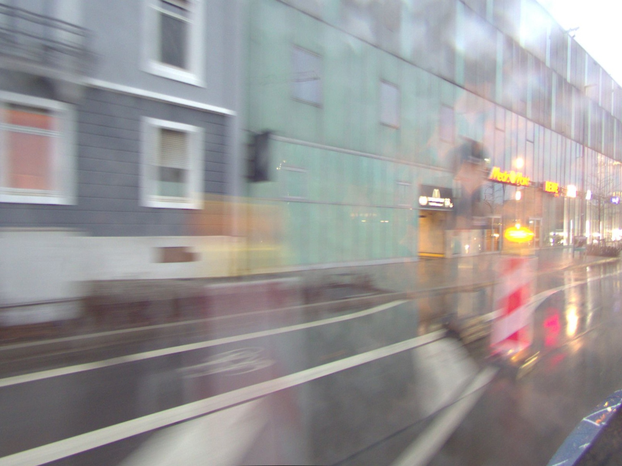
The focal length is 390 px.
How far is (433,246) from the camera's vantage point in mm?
22881

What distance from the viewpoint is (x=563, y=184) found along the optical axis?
3219 centimetres

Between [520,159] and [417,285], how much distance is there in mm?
20318

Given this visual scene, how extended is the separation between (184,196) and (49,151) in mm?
3486

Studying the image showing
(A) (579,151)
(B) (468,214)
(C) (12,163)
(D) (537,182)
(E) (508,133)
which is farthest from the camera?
(A) (579,151)

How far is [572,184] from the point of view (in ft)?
110

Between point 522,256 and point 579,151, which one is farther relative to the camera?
point 579,151

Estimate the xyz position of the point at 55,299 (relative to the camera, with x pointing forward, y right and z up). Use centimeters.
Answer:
(571, -393, -99)

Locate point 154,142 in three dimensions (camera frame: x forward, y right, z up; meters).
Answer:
(10.18, -4.26, 2.37)

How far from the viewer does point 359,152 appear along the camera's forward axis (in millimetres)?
16023

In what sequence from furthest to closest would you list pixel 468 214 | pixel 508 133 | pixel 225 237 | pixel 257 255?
pixel 508 133, pixel 468 214, pixel 257 255, pixel 225 237

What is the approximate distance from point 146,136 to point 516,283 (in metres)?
9.13

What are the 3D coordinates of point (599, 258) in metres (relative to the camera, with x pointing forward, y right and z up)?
(23.17, 16.39, -1.38)

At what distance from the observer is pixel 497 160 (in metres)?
24.7

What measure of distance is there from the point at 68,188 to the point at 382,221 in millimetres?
12230

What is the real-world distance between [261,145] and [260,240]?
3.04 meters

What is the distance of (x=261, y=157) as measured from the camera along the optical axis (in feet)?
38.8

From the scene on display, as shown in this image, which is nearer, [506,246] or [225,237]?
[225,237]

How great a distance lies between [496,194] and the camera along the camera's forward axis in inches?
975

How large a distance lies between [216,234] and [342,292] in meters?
4.38

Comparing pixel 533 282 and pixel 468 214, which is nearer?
pixel 533 282

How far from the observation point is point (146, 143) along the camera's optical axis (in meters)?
10.0

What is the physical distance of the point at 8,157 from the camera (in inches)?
323
